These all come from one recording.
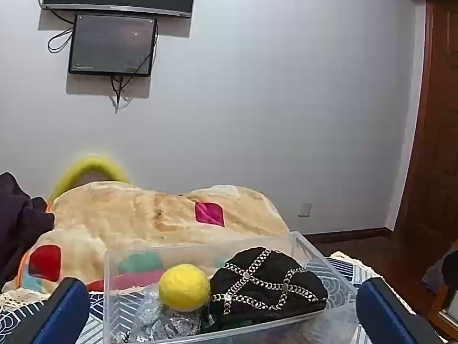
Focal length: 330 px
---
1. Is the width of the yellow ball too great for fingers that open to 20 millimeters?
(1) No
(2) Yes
2
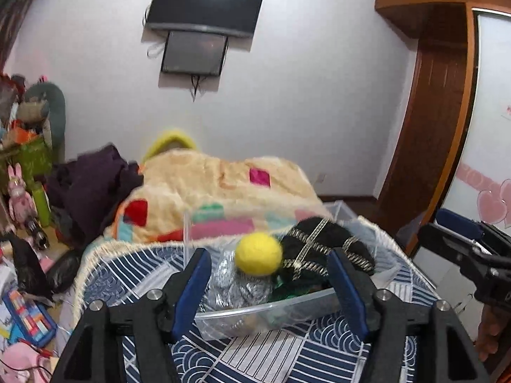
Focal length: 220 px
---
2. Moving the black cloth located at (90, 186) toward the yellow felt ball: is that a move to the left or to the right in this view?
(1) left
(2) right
2
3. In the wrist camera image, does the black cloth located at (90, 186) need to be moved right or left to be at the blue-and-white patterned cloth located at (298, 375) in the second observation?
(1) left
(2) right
2
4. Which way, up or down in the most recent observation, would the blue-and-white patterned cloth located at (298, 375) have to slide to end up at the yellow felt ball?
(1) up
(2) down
1
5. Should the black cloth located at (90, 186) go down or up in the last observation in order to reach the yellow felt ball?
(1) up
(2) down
2
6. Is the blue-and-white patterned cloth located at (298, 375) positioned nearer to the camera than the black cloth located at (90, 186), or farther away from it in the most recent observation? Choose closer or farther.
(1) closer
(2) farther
1
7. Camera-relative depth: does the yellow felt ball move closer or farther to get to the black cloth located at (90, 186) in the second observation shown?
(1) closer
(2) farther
2
